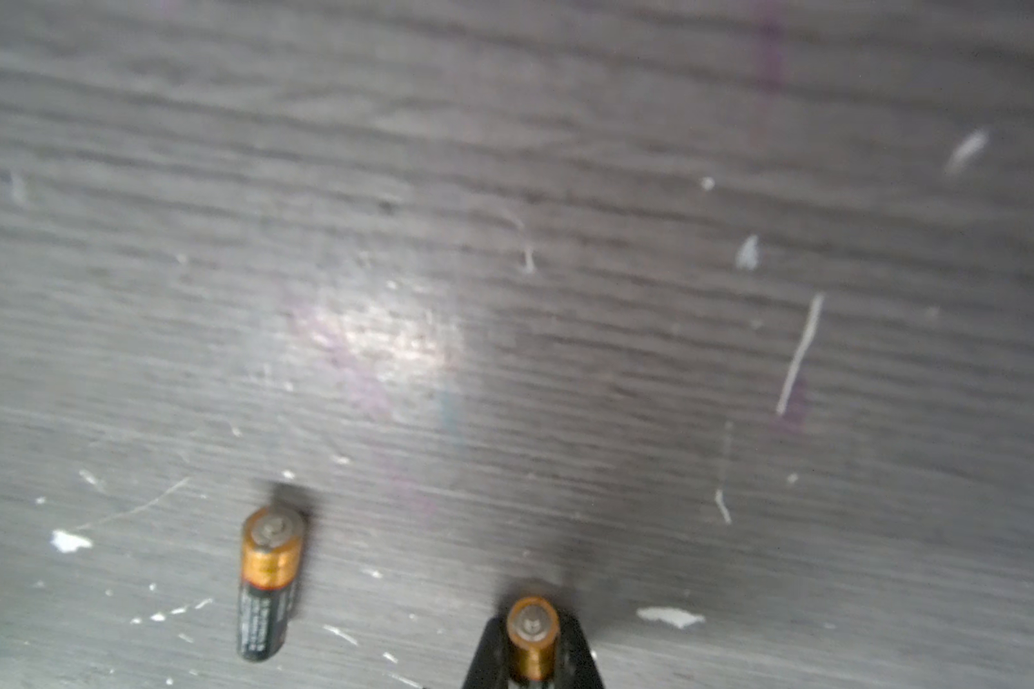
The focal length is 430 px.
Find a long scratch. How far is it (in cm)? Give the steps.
Position in the image: (816, 301)
Edges: (780, 415), (821, 292)
Apparent size = √((821 − 780)² + (415 − 292)²) = 130 px
Real size ≈ 1.7 cm
Depth = focal length × real size / apparent size = 430 × 1.7 / 130 = 5.6 cm
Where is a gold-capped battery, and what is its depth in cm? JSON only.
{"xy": [274, 530], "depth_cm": 8.1}
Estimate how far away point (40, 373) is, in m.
0.075
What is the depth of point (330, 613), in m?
0.103
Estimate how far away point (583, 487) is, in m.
0.074
